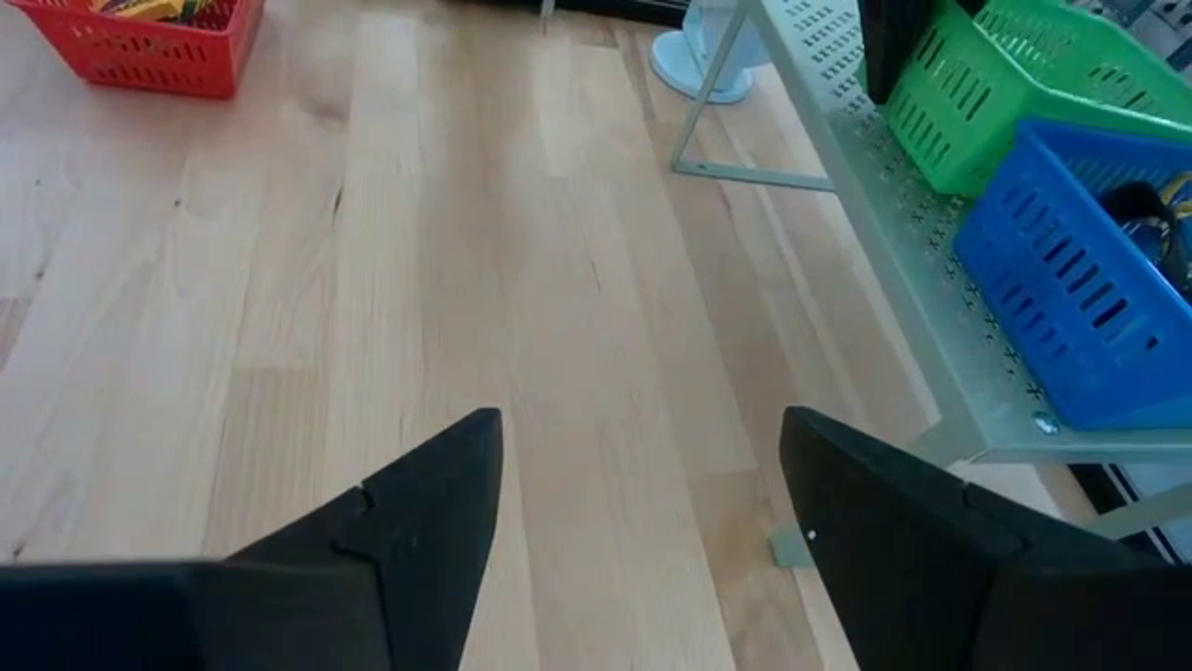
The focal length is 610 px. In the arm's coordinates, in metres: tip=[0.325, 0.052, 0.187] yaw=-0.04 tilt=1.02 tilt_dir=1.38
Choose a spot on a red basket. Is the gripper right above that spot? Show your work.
Red basket: at (121, 53)
Spot straight below the gripper: (513, 639)
Error right in the picture ~ -0.275 m
Error up in the picture ~ 0.312 m
Picture right, in the arm's axes = (cos(yaw), sin(yaw)) = (cos(-0.04), sin(-0.04)) = (0.999, -0.040)
Picture up, in the arm's axes = (-sin(yaw), cos(yaw)) = (0.040, 0.999)
Move = error right * picture right + error up * picture up = -0.275 * (0.999, -0.040) + 0.312 * (0.040, 0.999) = (-0.262, 0.323) m
Target = tip + move = (0.325, 0.052) + (-0.262, 0.323) = (0.063, 0.375) m
Distance to move = sqrt((-0.262)**2 + 0.323**2) = 0.416 m
Lined up (within 0.02 m)? 0.416 >= 0.02, so no
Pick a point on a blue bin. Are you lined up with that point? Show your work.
Blue bin: at (1090, 310)
Spot straight below the gripper: (513, 639)
Error right in the picture ~ 0.165 m
Error up in the picture ~ 0.075 m
Picture right, in the arm's axes = (cos(yaw), sin(yaw)) = (cos(-0.04), sin(-0.04)) = (0.999, -0.040)
Picture up, in the arm's axes = (-sin(yaw), cos(yaw)) = (0.040, 0.999)
Move = error right * picture right + error up * picture up = 0.165 * (0.999, -0.040) + 0.075 * (0.040, 0.999) = (0.168, 0.068) m
Target = tip + move = (0.325, 0.052) + (0.168, 0.068) = (0.493, 0.120) m
Distance to move = sqrt(0.168**2 + 0.068**2) = 0.181 m
Lined up (within 0.02 m)? 0.181 >= 0.02, so no
